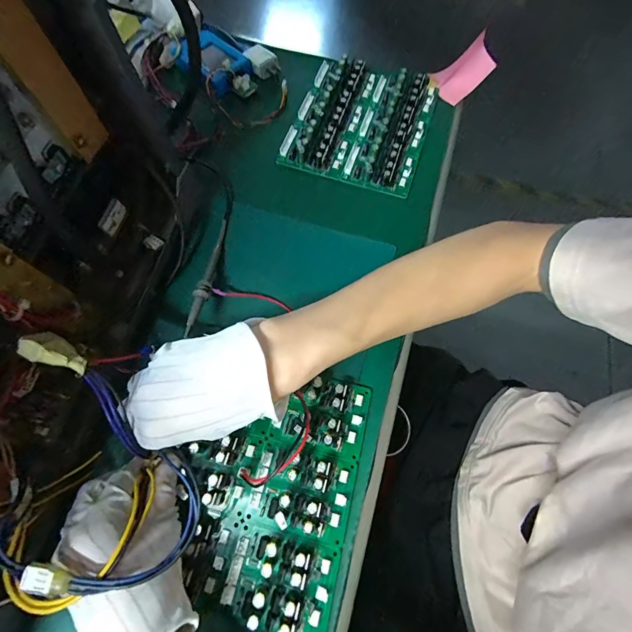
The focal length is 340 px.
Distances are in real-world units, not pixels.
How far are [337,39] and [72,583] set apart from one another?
2.934 metres

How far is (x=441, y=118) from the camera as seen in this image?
490mm

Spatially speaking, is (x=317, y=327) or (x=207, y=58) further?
(x=207, y=58)

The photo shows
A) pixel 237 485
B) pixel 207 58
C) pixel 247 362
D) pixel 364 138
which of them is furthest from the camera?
pixel 207 58

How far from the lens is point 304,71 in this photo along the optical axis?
0.511 meters

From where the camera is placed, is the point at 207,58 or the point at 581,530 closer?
the point at 581,530

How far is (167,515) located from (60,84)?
0.329 metres

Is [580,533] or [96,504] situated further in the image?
[580,533]

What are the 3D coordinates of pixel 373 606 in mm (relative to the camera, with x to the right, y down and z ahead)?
(82, 413, 490)

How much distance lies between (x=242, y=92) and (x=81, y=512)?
0.524m

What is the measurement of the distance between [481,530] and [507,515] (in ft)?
0.129

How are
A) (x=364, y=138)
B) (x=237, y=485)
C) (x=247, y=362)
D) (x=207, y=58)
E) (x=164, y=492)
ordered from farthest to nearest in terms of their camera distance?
(x=207, y=58) > (x=364, y=138) > (x=237, y=485) > (x=164, y=492) > (x=247, y=362)

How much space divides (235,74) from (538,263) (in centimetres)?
45.7

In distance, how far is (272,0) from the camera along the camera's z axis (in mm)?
2187

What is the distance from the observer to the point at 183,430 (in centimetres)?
23.2

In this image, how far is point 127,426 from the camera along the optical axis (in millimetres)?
242

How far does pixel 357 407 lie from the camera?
335 millimetres

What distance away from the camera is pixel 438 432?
520 mm

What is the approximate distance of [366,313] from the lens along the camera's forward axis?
0.838 feet

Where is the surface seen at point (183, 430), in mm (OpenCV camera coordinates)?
(-89, 77, 232)

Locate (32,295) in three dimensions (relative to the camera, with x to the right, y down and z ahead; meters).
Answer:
(-0.220, -0.016, 0.267)

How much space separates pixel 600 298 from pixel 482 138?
42.8cm

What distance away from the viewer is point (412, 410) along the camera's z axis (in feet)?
1.825
